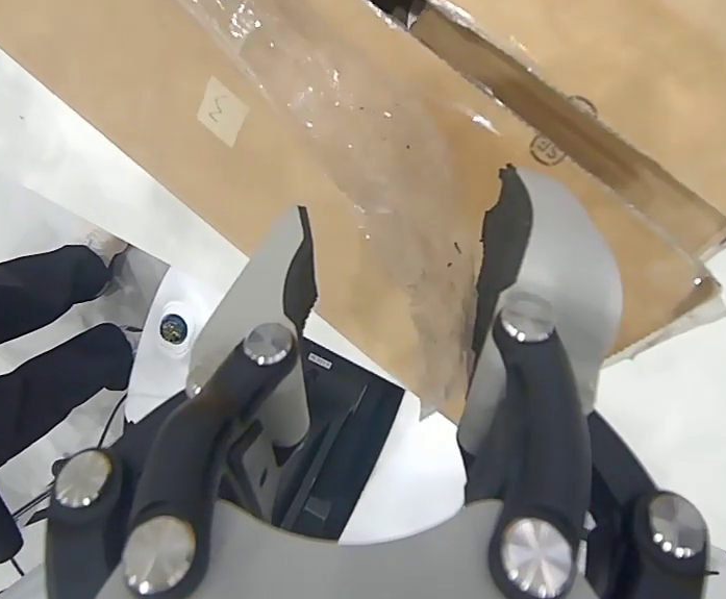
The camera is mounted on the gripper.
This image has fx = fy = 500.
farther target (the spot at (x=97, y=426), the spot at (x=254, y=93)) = spot at (x=97, y=426)
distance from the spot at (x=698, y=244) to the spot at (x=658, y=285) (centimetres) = 2.0
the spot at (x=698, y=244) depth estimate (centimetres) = 14.4
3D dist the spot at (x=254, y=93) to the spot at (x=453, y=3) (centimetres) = 7.2
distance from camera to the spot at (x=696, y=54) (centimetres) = 11.4
